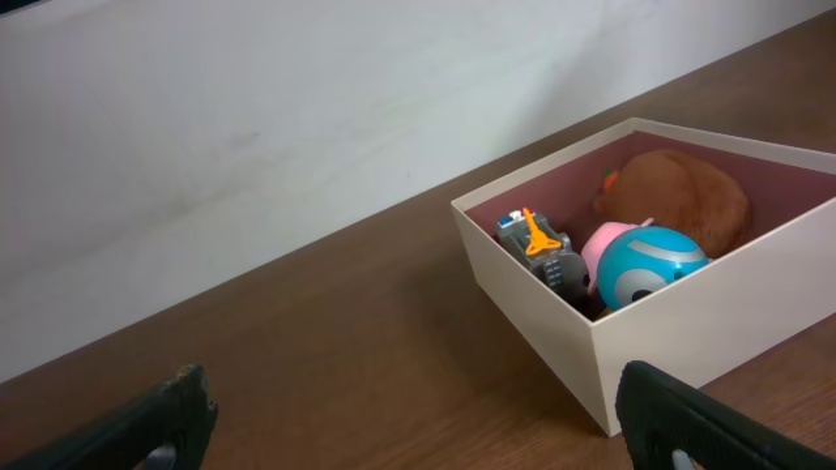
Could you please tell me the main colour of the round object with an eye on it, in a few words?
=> Bright blue
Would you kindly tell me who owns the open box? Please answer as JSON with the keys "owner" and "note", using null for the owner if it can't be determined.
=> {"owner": null, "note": "The photo doesn't show who owns the box, so I can't tell."}
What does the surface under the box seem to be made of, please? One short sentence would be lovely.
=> It seems to be made of wood, or something with a wood-like finish.
how much further does the gripper need to advance to be level with the container at pixel [707, 325]
In centimetres, please. Answer in JSON.
=> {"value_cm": 11.0}
